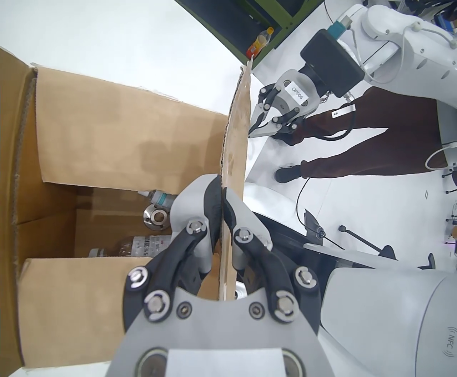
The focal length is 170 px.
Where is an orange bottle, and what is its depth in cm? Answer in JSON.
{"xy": [261, 42], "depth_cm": 89.4}
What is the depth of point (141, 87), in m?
0.329
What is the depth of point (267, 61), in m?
1.113
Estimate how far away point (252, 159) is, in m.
0.433
